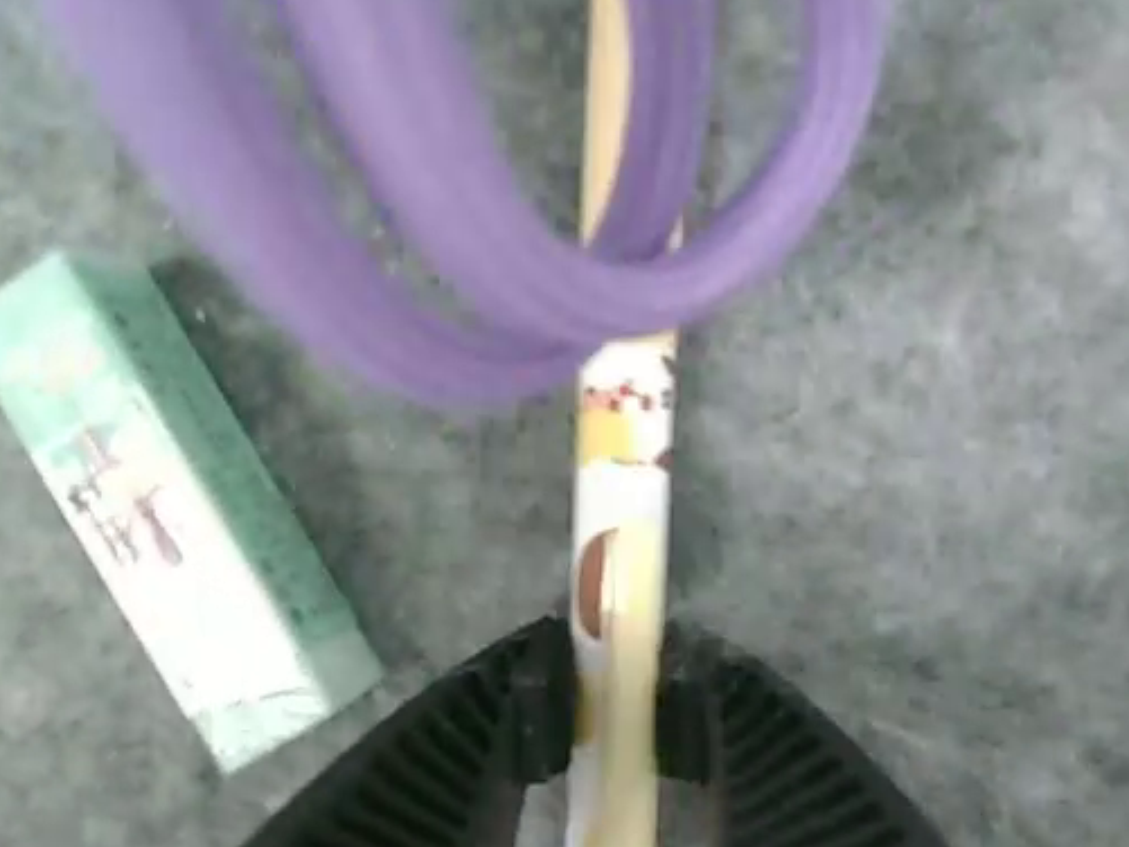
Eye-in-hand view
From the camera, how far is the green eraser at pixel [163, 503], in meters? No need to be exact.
It's 0.11 m away.
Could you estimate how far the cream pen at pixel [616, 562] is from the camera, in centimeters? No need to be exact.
Maybe 12 cm.
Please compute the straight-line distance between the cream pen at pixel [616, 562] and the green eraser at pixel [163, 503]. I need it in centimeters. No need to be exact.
It comes to 5 cm.
